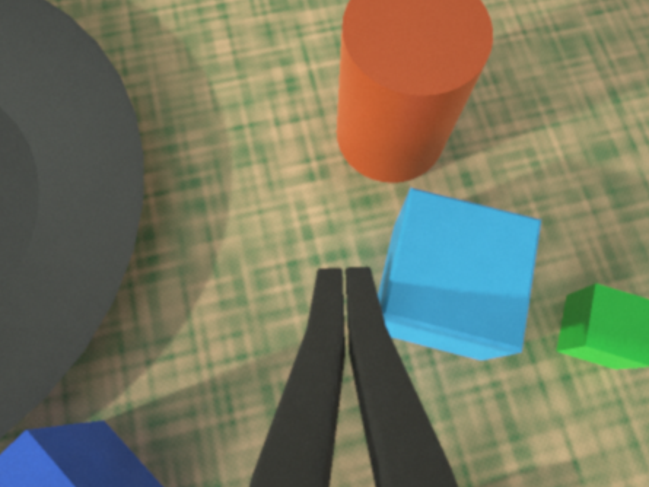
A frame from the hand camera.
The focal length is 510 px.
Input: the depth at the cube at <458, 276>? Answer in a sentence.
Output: The cube at <458, 276> sits 15.4cm from the camera.
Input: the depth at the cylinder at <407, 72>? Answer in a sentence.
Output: The cylinder at <407, 72> sits 14.8cm from the camera.
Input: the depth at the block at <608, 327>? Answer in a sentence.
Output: The block at <608, 327> sits 16.9cm from the camera.
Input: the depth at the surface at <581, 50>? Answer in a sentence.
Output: The surface at <581, 50> sits 22.5cm from the camera.
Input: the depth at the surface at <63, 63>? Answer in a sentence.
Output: The surface at <63, 63> sits 20.6cm from the camera.
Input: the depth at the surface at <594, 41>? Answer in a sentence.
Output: The surface at <594, 41> sits 22.7cm from the camera.
